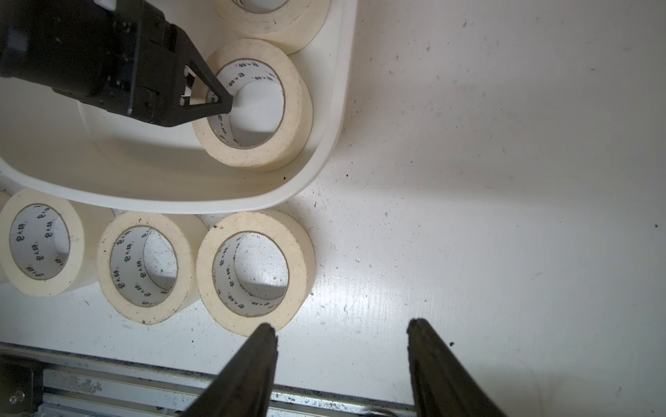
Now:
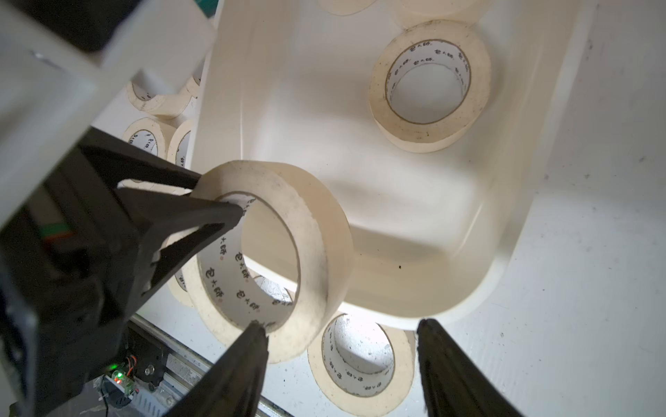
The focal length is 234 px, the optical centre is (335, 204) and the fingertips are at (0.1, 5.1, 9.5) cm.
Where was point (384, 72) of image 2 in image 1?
out of view
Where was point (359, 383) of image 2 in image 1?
[264, 306]
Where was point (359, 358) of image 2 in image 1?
[265, 287]
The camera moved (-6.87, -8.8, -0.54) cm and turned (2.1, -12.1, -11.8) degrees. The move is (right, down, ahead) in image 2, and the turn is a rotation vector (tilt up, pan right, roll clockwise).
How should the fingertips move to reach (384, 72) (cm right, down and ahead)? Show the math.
Same point in image 1: out of view, so can't triangulate
Estimated depth ≈ 25.2 cm
Right of the camera ≈ 5.2 cm
Down from the camera ≈ -13.3 cm
From the fingertips = (right, down, depth) - fingertips = (5.2, -13.3, 25.2) - (0.1, 5.1, 9.5) = (5.1, -18.4, 15.7) cm
Between the fingers? no
